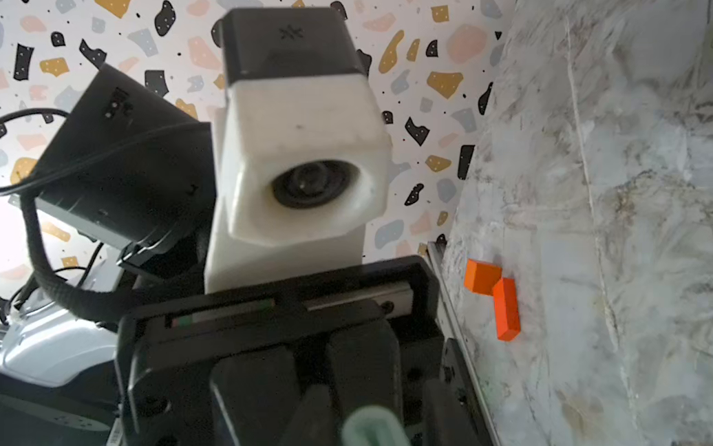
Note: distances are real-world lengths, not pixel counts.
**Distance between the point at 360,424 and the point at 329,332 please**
5.1 cm.

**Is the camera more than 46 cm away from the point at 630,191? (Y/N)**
N.

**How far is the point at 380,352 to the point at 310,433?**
5.0 cm.

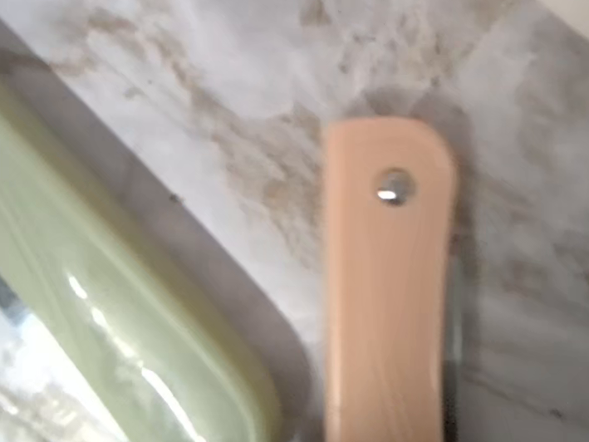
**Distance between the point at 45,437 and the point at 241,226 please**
4.8 cm.

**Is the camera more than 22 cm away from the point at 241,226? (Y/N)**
N.

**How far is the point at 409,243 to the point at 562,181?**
3.0 cm.

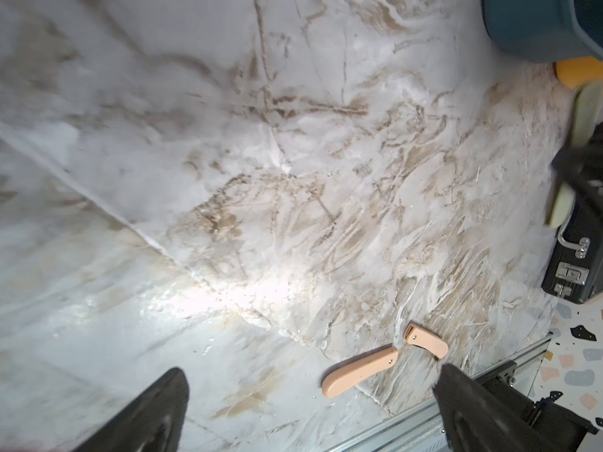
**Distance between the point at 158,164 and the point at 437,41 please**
23.3 cm.

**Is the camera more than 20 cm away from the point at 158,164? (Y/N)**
N.

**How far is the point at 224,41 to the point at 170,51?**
2.9 cm.

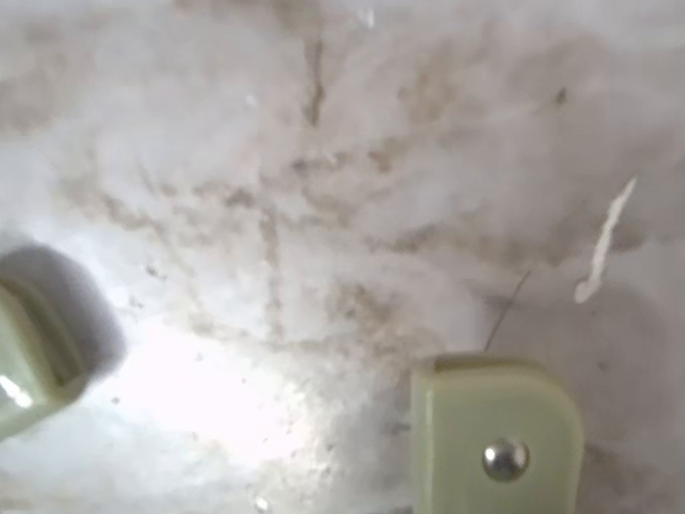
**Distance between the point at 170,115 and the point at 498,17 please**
4.6 cm.

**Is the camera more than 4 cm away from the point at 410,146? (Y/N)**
Y.

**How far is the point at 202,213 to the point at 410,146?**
3.1 cm.

